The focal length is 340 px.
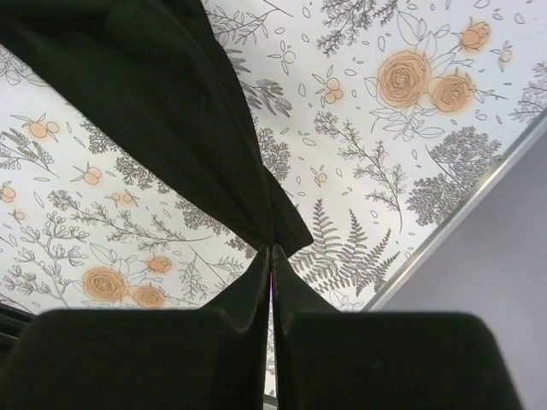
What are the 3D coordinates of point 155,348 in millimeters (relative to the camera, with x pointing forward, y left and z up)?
(32, 11, -13)

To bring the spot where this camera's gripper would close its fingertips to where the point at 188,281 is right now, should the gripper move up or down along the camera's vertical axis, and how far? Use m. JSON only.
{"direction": "down", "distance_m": 0.048}

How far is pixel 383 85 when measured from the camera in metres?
0.24

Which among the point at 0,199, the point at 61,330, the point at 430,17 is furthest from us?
the point at 0,199

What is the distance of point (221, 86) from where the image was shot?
9.10 inches

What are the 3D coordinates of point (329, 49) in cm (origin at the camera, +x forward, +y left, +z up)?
(23.1, -3.9, 11.1)

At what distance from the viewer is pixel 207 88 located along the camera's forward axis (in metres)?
0.23

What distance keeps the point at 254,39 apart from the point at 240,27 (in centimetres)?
1.1

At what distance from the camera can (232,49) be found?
8.93 inches

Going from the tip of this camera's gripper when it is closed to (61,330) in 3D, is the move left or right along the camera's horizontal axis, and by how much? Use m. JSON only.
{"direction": "left", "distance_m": 0.020}

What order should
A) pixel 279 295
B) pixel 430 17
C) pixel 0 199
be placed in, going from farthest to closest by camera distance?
1. pixel 0 199
2. pixel 430 17
3. pixel 279 295

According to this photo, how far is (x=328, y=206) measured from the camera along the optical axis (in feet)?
0.94

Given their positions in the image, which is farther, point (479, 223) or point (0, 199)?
point (479, 223)

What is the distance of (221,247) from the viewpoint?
0.968 feet

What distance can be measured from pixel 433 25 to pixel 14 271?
387 mm

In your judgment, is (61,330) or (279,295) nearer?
(61,330)

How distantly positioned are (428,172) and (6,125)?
32.4 cm

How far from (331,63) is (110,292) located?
27.2 centimetres

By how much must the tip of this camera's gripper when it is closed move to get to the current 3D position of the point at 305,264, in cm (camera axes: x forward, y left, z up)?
(16.1, -3.1, -3.2)

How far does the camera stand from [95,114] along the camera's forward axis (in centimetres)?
23.5

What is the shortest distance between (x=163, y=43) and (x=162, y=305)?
0.23 meters

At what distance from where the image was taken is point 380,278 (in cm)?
32.4

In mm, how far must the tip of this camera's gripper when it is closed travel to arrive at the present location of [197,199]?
135

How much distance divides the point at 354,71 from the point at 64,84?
0.655 ft

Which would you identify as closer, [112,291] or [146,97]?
[146,97]

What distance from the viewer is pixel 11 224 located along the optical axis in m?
0.27

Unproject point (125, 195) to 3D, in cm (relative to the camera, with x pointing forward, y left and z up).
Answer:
(26.7, 11.9, 1.1)
